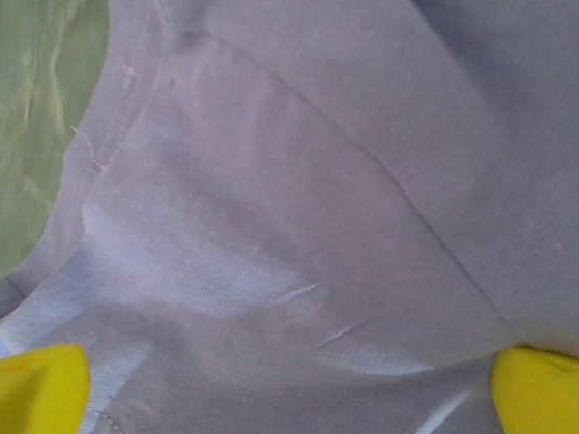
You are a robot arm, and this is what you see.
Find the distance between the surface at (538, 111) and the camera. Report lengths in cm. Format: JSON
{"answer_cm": 9}
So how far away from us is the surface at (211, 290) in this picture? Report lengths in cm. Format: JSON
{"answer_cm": 12}
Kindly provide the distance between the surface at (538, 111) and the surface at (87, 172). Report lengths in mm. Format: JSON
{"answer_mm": 149}
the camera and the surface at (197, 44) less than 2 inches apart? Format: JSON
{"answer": false}
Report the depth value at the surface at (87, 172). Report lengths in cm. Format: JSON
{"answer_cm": 15}
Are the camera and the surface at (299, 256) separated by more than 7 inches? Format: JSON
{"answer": false}
